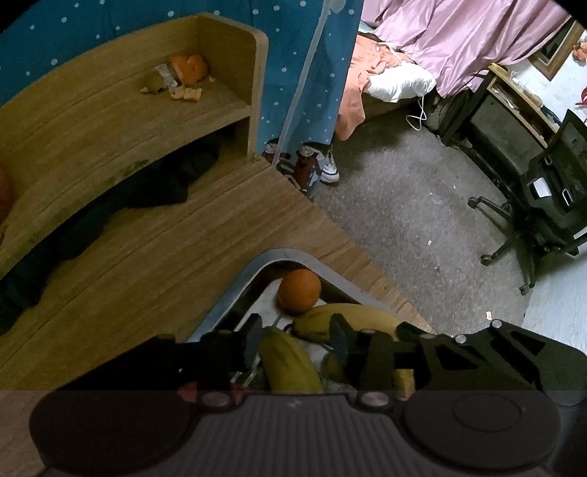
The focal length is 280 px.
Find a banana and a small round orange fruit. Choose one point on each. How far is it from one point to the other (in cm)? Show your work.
Banana: at (290, 371), depth ≈ 17.4 cm
Small round orange fruit: at (298, 294), depth ≈ 20.3 cm
Gap across the image ≈ 5.0 cm
Depth gap = 20.3 - 17.4 = 2.9 cm
Straight-line distance = √(gap across the image² + depth gap²) = √(5.0² + 2.9²) = 5.8 cm
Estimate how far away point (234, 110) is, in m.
0.224
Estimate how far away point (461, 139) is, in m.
1.698
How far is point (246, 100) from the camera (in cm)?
22.8
